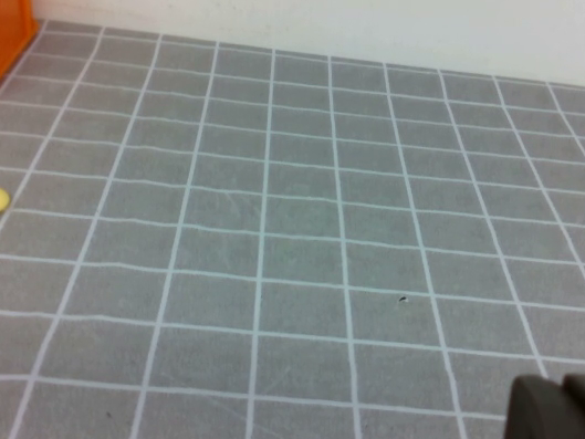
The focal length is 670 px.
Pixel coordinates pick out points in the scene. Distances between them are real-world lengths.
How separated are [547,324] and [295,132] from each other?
0.243m

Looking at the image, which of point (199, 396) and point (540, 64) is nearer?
point (199, 396)

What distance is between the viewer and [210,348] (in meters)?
0.351

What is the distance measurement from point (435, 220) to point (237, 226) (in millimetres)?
139

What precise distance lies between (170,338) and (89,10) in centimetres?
39.8

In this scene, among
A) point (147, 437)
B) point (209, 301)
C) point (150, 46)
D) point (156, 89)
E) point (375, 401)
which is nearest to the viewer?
point (147, 437)

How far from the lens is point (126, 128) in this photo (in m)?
0.508

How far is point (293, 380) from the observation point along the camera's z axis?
342 mm

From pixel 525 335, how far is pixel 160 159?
10.67 inches

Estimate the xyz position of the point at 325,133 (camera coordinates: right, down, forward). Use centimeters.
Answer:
(2.7, -6.9, 54.3)

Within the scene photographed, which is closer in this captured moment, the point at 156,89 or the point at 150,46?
the point at 156,89

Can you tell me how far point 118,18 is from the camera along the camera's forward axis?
637 mm

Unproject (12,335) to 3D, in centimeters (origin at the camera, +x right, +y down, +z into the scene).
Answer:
(-14.3, 5.9, 34.2)

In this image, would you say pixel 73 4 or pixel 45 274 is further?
pixel 73 4

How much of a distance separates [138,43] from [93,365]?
37.0cm

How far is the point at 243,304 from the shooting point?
380 millimetres

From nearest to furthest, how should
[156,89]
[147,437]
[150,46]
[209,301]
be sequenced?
[147,437] < [209,301] < [156,89] < [150,46]

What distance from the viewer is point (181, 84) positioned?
575 millimetres

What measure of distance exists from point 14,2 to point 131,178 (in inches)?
8.04

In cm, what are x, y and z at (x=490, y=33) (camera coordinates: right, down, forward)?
(18.6, -17.5, 64.4)

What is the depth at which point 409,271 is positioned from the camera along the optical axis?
16.56 inches

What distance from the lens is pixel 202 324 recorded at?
1.195 ft

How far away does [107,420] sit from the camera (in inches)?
12.26
